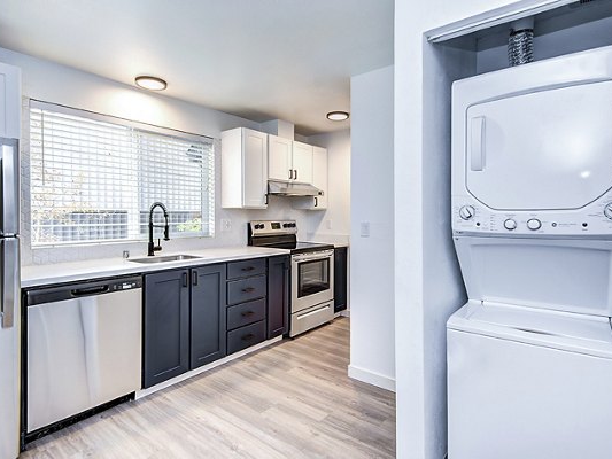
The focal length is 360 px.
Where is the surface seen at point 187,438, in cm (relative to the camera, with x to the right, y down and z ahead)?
(-66, 117, 202)

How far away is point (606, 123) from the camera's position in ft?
3.64

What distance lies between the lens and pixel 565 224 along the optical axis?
1176 mm

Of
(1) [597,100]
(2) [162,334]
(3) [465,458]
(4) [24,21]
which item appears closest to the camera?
(1) [597,100]

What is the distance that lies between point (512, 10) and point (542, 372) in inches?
47.6

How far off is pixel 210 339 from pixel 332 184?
2.56 metres

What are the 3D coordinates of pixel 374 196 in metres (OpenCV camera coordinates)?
(0.52, -0.25, 2.71)

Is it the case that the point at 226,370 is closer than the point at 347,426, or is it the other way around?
the point at 347,426

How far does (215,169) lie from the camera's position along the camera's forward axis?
372 centimetres

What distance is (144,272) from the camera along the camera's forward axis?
245 centimetres

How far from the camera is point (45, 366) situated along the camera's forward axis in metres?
2.00

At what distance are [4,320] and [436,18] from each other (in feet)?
7.67

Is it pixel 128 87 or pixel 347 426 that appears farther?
pixel 128 87

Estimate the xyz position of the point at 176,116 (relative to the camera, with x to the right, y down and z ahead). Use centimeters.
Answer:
(-121, -105, 335)

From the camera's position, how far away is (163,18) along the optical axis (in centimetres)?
197

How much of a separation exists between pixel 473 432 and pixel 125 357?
2.08 metres

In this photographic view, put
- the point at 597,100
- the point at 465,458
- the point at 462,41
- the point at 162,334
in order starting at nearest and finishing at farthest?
the point at 597,100 < the point at 465,458 < the point at 462,41 < the point at 162,334

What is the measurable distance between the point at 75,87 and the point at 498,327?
10.2 ft

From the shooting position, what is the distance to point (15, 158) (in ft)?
5.82

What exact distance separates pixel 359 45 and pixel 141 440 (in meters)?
2.67

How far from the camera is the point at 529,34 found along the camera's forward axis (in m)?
1.39

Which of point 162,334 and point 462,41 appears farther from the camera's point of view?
point 162,334

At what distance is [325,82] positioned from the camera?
2881 millimetres
